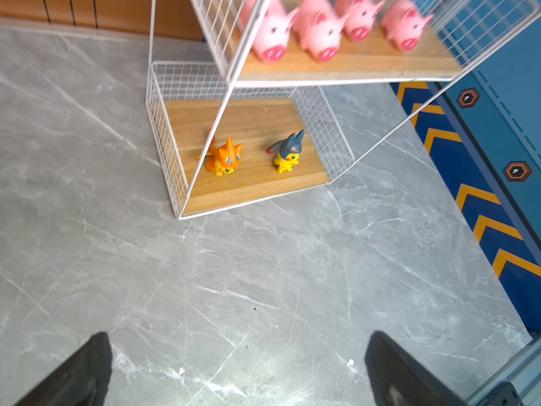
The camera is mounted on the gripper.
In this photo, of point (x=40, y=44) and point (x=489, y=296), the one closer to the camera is point (x=40, y=44).
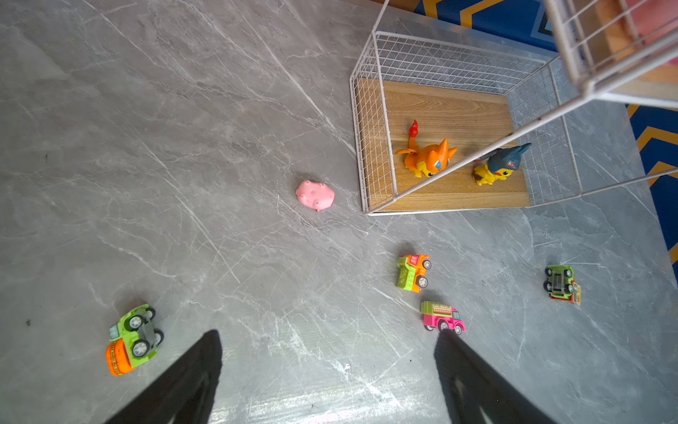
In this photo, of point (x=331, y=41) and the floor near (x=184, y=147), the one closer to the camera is the floor near (x=184, y=147).
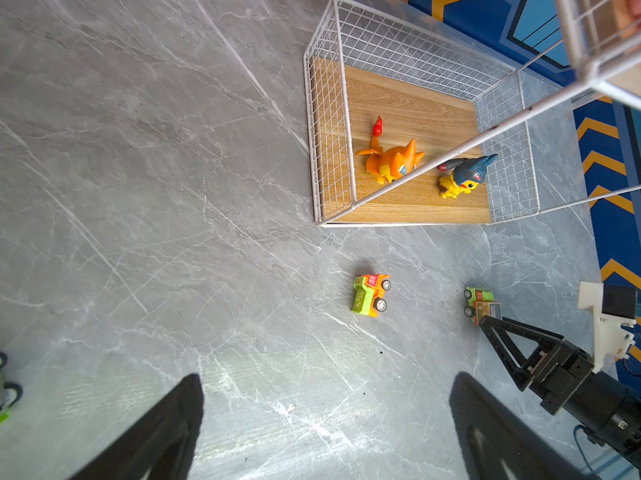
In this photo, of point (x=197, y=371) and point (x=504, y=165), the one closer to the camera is point (x=197, y=371).
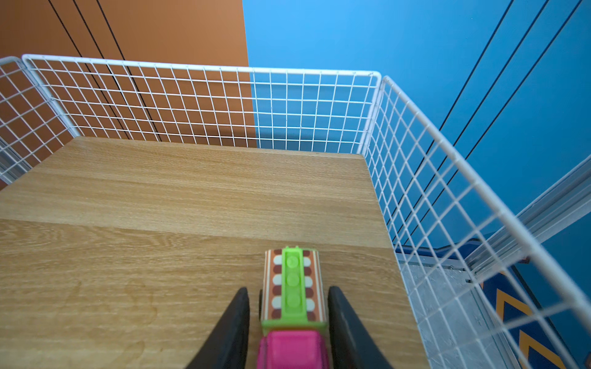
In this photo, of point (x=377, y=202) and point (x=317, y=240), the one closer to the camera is point (x=317, y=240).
